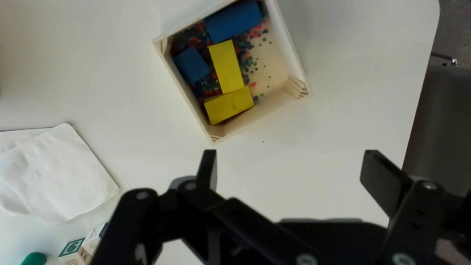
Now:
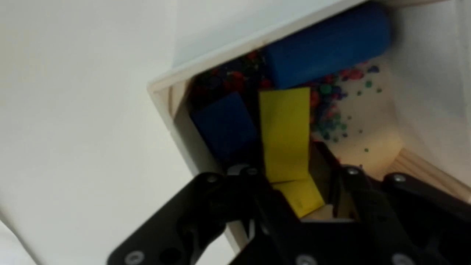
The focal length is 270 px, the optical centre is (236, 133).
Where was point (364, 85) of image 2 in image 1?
[262, 40]
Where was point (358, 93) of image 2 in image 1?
[259, 45]
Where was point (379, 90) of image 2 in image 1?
[270, 42]
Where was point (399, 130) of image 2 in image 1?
[285, 64]
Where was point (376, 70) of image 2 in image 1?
[266, 31]
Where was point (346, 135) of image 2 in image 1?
[257, 69]
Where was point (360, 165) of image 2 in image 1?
[268, 86]
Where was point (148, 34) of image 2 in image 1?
[147, 23]
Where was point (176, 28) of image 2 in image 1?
[160, 18]
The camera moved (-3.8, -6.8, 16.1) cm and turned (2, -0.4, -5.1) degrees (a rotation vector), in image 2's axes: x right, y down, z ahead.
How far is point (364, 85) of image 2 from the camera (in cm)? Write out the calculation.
In image 1: (262, 40)
Lens distortion: small
Without the rotation = (262, 40) rotated by (-2, 0.4, 5.1) degrees = (271, 53)
Shift in x = 271 - 364 = -93 px
Pixels from centre = 271 - 236 = 35 px
Depth = (focal length * move right - pixels from centre * move ahead) / shift = (270 * (-3.8) - 35 * 16.1) / (-93) = (-1026 - 563.5) / (-93) = -1589.5 / (-93) = 17.1 cm
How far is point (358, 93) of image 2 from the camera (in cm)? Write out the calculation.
In image 1: (259, 45)
Lens distortion: small
Without the rotation = (259, 45) rotated by (-2, 0.4, 5.1) degrees = (268, 58)
Shift in x = 268 - 358 = -90 px
Pixels from centre = 268 - 236 = 32 px
Depth = (focal length * move right - pixels from centre * move ahead) / shift = (270 * (-3.8) - 32 * 16.1) / (-90) = (-1026 - 515.2) / (-90) = -1541.2 / (-90) = 17.1 cm
